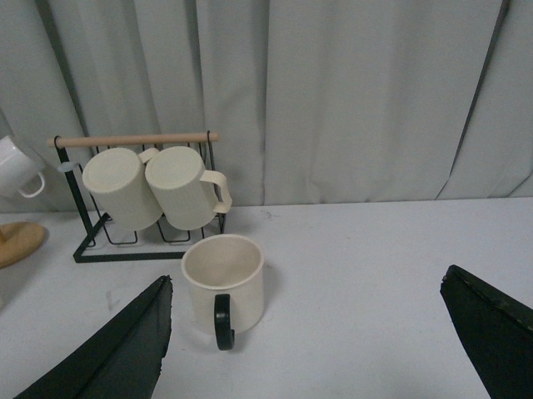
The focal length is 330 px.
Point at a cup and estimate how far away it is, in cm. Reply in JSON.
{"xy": [222, 265], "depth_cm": 43.7}
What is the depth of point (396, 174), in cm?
59.2
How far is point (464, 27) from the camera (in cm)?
44.9
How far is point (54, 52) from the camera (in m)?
0.47
